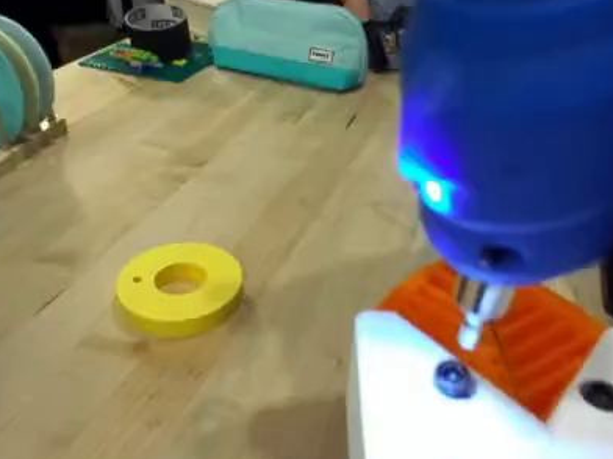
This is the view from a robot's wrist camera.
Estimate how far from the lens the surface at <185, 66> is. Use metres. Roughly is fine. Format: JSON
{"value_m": 0.82}
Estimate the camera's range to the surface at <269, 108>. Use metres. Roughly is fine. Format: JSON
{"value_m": 0.72}
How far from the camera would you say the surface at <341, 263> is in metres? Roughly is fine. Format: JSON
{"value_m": 0.46}
